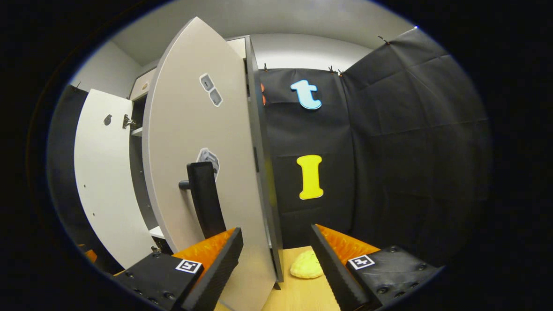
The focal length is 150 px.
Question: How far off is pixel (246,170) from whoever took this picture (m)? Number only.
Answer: 0.288

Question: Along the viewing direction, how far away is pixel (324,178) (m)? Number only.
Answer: 1.012

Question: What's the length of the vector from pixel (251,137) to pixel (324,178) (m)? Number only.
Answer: 0.814

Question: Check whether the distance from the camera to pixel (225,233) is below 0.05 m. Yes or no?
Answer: No.

